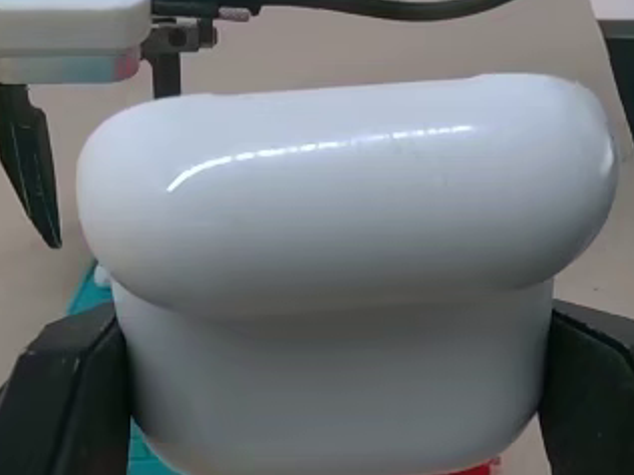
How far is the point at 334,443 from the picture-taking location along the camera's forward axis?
9.1 cm

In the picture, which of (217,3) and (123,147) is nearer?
(123,147)

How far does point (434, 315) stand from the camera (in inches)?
3.40

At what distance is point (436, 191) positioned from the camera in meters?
0.07

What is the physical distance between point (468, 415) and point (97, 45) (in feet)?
0.46

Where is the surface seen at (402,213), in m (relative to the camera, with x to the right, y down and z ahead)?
(0.008, -0.002, 0.074)

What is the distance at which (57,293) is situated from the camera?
0.30 metres

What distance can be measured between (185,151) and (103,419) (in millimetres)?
29

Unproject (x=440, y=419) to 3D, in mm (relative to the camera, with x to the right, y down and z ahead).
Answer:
(14, 21, 90)

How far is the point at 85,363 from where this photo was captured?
0.256 feet

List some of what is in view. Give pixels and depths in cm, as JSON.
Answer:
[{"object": "case", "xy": [346, 285], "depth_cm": 7.7}]

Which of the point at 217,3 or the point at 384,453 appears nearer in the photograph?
the point at 384,453

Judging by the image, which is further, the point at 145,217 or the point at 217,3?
the point at 217,3

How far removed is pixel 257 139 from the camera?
0.07 meters

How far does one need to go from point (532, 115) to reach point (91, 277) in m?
0.25

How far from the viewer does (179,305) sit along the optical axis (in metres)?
0.08

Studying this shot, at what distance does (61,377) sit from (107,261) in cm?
1.2

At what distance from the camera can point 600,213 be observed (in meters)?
0.08
